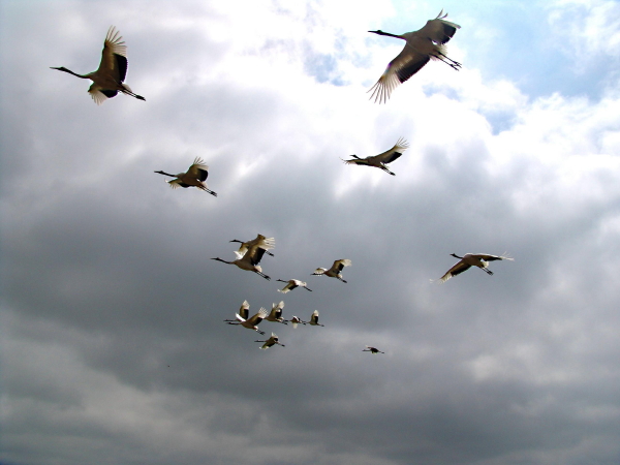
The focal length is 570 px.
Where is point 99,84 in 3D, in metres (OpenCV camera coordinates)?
(-9.43, -6.65, 25.34)

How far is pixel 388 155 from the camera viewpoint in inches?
1129

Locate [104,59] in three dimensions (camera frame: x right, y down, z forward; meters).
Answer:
(-8.77, -7.40, 24.16)

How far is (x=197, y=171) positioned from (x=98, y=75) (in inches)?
275

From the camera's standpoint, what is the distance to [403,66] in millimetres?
25234

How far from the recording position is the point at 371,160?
29234 mm

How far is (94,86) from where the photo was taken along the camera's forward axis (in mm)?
25688

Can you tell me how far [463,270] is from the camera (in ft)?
107

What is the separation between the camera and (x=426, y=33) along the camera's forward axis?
22953 millimetres

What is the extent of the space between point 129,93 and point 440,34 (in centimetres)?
1378

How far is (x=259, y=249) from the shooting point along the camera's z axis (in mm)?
32719

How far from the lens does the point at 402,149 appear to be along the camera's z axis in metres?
28.5

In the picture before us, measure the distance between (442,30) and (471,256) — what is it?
1247 cm

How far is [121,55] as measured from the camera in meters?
24.2

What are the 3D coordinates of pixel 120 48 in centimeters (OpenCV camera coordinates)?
(-807, -785, 2405)
